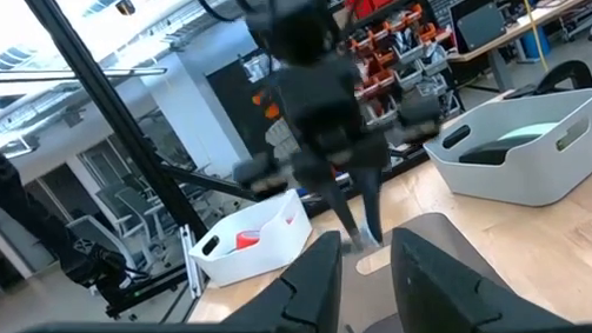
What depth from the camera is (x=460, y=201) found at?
0.512m

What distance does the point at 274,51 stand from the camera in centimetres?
32.2

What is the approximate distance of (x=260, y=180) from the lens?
1.085ft

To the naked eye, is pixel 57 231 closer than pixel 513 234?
No

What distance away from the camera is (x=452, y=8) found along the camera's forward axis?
2163mm

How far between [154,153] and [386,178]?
459 mm

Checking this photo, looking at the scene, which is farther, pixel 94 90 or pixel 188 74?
pixel 188 74

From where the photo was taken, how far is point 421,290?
0.076 meters

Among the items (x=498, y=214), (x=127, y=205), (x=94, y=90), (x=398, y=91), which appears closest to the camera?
(x=498, y=214)

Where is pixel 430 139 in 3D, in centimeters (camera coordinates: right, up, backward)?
(12.2, 2.5, -33.6)

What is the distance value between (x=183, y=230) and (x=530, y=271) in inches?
25.18

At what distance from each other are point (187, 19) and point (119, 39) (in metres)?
0.809

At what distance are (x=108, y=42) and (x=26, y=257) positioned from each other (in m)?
2.541

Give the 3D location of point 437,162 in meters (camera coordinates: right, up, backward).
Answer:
(0.202, 0.005, -0.528)

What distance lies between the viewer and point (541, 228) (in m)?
0.372

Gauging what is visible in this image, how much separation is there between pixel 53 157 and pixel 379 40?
13.315 feet

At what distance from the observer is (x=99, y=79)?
2.436 ft

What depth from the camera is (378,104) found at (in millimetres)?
2445

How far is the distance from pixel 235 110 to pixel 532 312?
15.763 ft

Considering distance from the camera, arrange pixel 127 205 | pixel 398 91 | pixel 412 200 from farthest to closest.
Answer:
pixel 127 205
pixel 398 91
pixel 412 200

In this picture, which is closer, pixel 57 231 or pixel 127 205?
pixel 57 231

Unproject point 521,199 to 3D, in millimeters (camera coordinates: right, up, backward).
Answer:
(264, -38, -420)

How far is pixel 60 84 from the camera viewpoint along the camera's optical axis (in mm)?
4401
